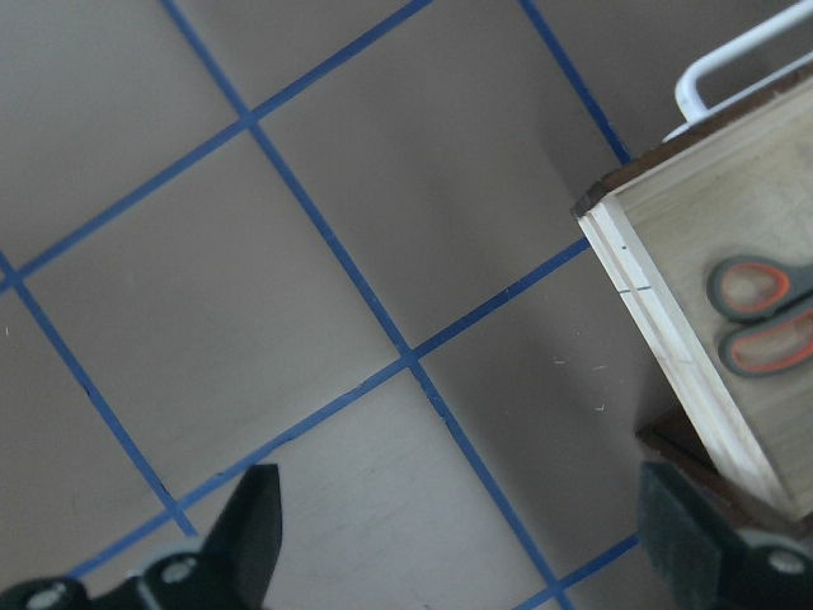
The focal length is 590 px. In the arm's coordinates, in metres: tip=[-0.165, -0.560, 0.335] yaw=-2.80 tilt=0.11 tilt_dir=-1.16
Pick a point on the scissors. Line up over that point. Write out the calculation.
Scissors: at (764, 292)
Where the gripper would land: (428, 376)
Offset right in the image ~ 0.211 m
Offset up in the image ~ 0.064 m
Image right, in the arm's axes = (cos(yaw), sin(yaw)) = (cos(-2.80), sin(-2.80)) = (-0.942, -0.335)
Image up, in the arm's axes = (-sin(yaw), cos(yaw)) = (0.335, -0.942)
Move = offset right * image right + offset up * image up = 0.211 * (-0.942, -0.335) + 0.064 * (0.335, -0.942) = (-0.177, -0.131) m
Goal = tip + move = (-0.165, -0.560) + (-0.177, -0.131) = (-0.342, -0.691) m
Length of the move = sqrt((-0.177)**2 + (-0.131)**2) = 0.220 m
Lined up to begin with (within 0.02 m)? 0.220 >= 0.02, so no
